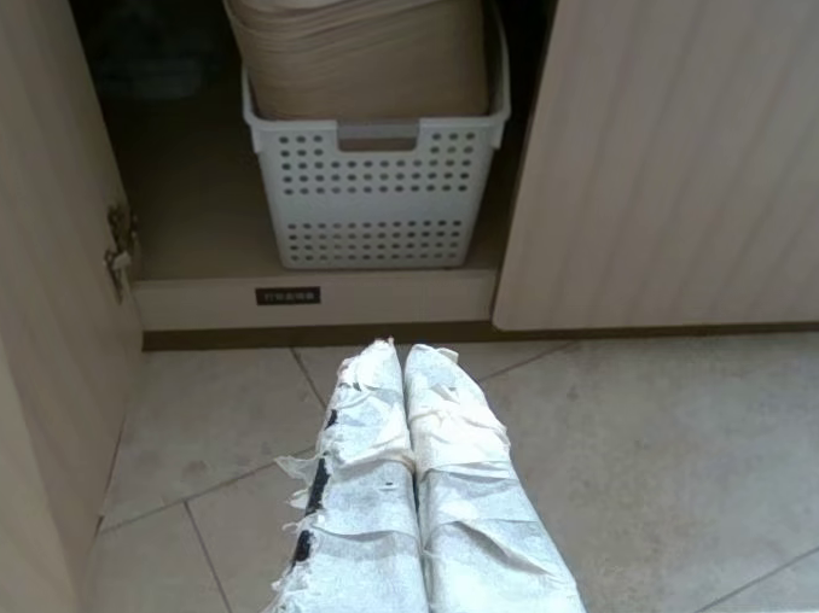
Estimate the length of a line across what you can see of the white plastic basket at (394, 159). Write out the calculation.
Physical size ≈ 24.4 cm
Edge pixels: (264, 185), (500, 139)
Apparent size = √((500 − 264)² + (185 − 139)²) = 240 px
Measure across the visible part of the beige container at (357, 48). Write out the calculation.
Physical size ≈ 23.4 cm
Edge pixels: (240, 48), (483, 48)
Apparent size = 483 − 240 = 243 px
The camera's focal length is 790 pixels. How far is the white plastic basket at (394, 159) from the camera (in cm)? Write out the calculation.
Depth = focal length × physical size / apparent size = 790 × 24.4 / 240 = 80.3 cm
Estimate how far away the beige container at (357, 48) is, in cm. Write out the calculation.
Depth = focal length × physical size / apparent size = 790 × 23.4 / 243 = 76.1 cm
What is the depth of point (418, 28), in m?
0.719
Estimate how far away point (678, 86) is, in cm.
64.7
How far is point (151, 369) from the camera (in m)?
0.939
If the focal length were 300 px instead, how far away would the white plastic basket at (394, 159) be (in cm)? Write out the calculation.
Depth = focal length × physical size / apparent size = 300 × 24.4 / 240 = 30.5 cm
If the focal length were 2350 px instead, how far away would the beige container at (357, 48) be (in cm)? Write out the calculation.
Depth = focal length × physical size / apparent size = 2350 × 23.4 / 243 = 226.3 cm
